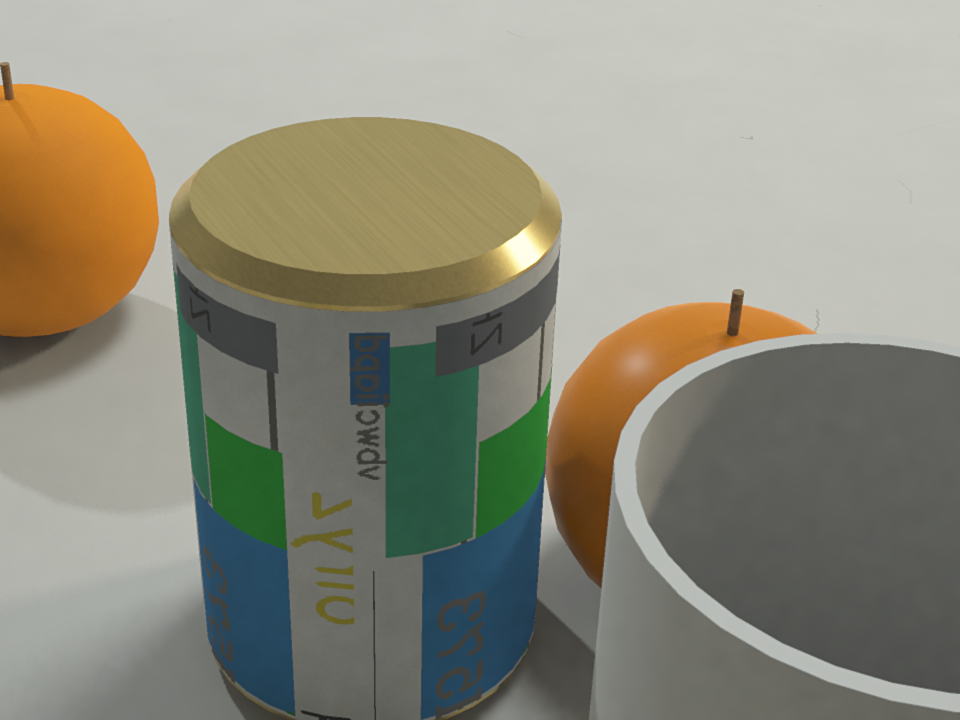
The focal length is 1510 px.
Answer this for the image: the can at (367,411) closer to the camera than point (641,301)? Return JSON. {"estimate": true}
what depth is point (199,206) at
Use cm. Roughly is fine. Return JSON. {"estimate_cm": 28}
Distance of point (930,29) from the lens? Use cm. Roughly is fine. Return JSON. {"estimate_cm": 68}
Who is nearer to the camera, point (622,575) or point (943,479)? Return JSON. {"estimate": "point (622,575)"}
